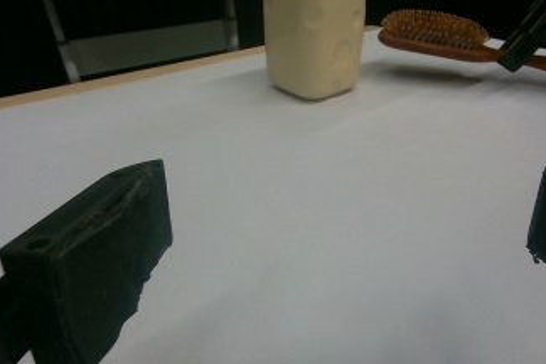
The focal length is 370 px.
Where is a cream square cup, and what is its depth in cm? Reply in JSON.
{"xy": [314, 2], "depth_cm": 32.3}
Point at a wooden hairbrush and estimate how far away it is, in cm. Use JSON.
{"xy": [425, 31], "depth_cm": 42.0}
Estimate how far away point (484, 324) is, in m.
0.166
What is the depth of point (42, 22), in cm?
143.0
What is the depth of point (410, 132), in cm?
32.7
